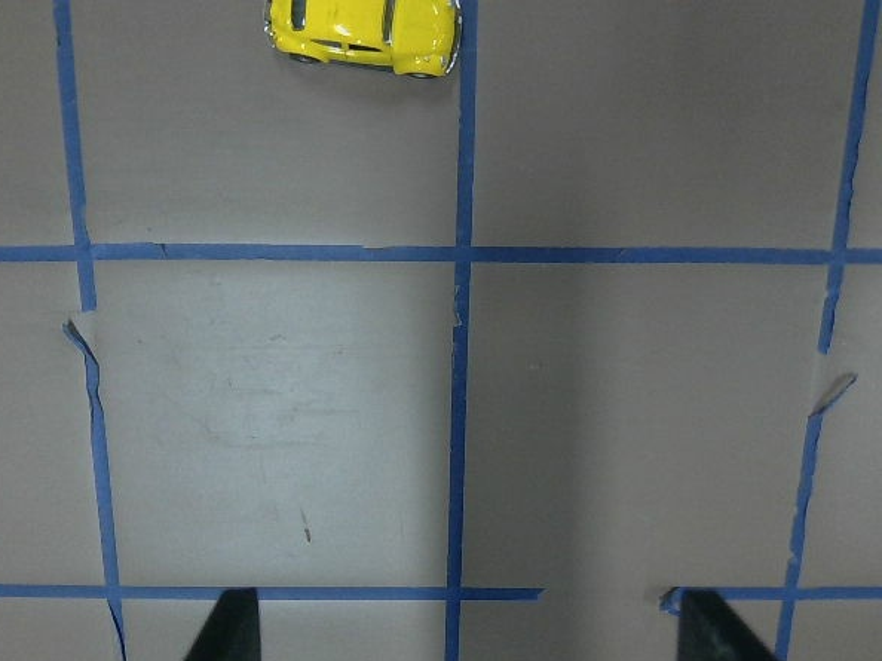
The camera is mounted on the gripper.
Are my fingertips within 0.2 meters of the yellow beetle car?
Nope.
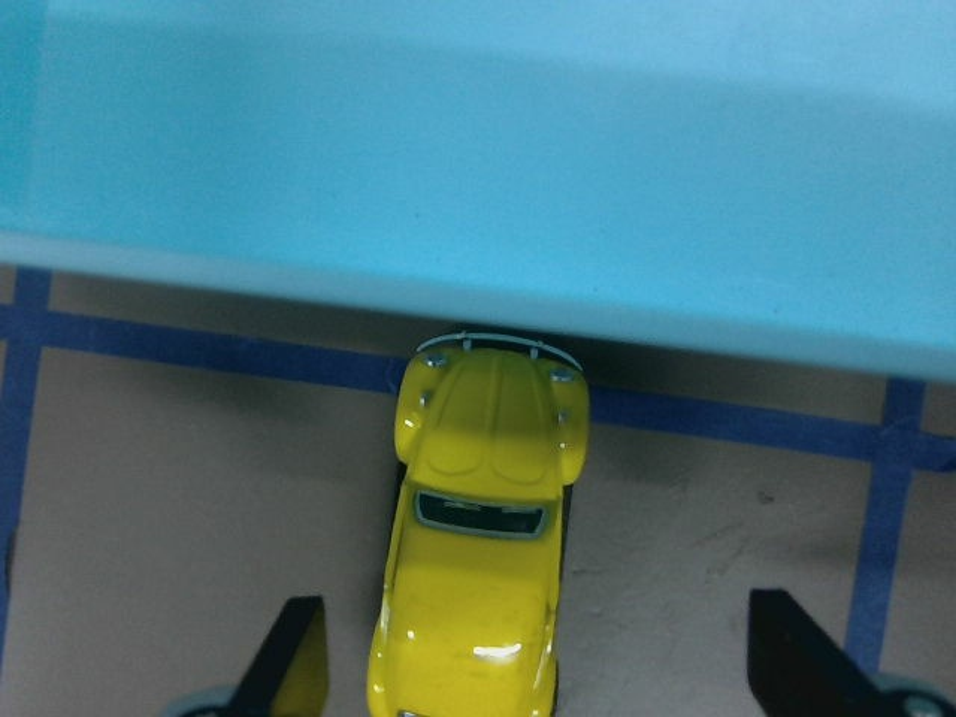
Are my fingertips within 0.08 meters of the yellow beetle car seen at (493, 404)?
Yep.
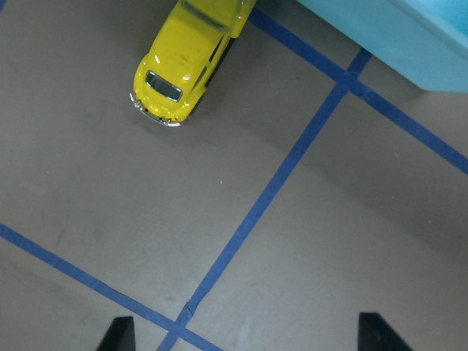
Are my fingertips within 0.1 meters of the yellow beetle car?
Nope.
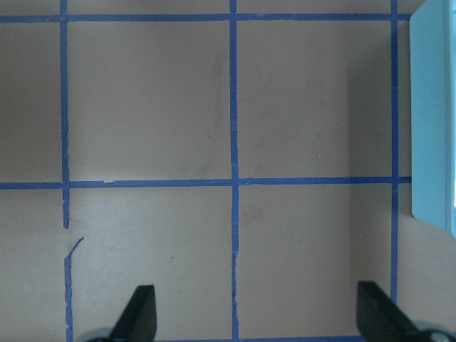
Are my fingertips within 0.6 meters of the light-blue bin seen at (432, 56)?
Yep.
